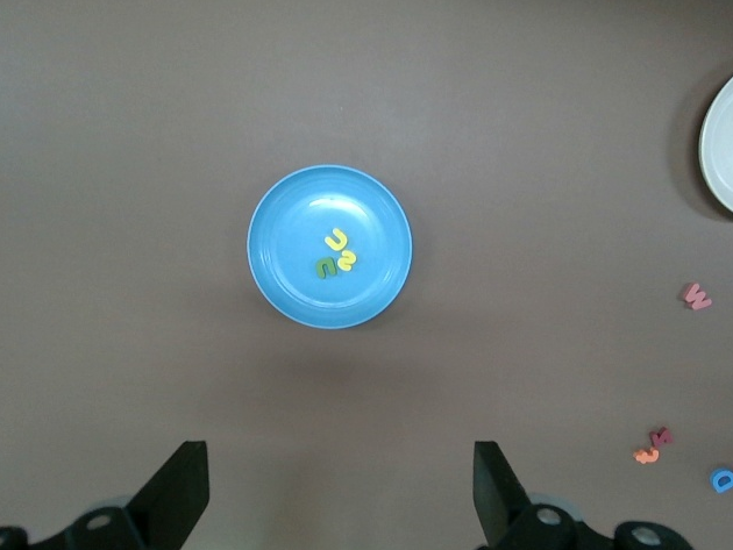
Say the depth of the blue plate. [centimetres] Answer in JSON. Answer: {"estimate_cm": 54.9}
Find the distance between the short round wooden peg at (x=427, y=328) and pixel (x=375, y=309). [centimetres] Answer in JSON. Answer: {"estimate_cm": null}
For this image, is the camera closer to pixel (x=241, y=308) or not, when compared with pixel (x=150, y=526)? Answer in JSON. Answer: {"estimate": false}
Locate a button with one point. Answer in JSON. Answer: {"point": null}
